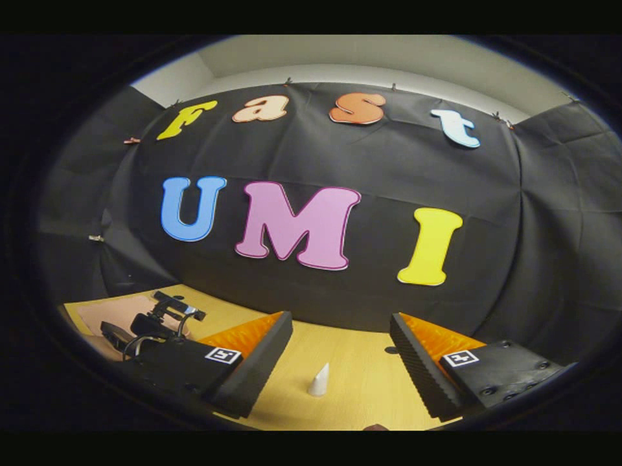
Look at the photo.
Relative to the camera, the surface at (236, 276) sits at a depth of 0.697 metres.
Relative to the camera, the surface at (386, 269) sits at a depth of 0.580 metres.
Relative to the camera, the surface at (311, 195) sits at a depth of 0.611 metres.
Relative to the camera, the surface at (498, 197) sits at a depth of 0.460 metres.
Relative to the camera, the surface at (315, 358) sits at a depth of 0.484 metres.
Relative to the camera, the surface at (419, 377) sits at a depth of 0.058 metres.
